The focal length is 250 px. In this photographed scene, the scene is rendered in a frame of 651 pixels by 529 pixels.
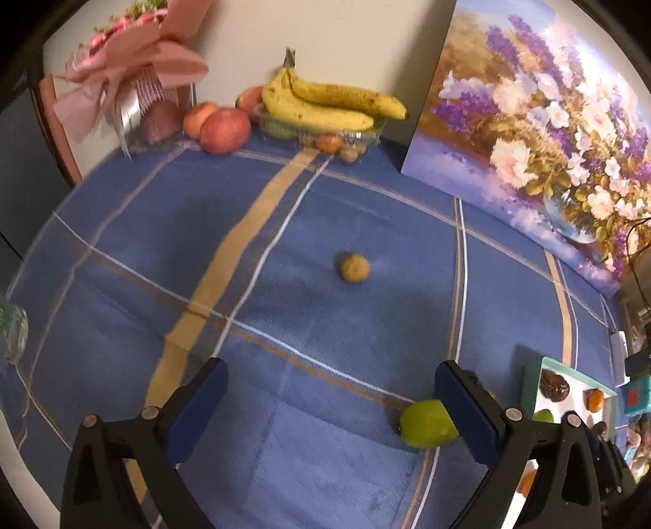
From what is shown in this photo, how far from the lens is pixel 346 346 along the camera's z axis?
0.653ft

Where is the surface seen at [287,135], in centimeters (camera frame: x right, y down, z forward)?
(-6.1, -22.1, 31.5)

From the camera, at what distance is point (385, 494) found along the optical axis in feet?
0.466

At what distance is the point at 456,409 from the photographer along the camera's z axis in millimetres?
82

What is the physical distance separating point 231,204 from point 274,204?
50mm

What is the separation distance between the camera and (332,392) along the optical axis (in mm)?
179

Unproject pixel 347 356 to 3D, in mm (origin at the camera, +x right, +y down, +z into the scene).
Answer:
(15, 57, 195)

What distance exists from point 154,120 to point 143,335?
1.085 ft

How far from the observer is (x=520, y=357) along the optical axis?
21.1cm

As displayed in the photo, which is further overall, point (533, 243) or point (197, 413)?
point (533, 243)

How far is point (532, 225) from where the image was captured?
29.9cm

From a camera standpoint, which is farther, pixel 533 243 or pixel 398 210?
pixel 533 243

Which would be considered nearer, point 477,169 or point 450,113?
point 450,113

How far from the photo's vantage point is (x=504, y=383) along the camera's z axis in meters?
0.196

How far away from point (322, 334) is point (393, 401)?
0.267ft

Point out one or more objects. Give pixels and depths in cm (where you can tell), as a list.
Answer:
- small fruit (355,267): 21.6 cm
- pink bouquet (134,77)
- green fruit (425,423): 14.5 cm
- glass (12,330)

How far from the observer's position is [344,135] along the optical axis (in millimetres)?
290
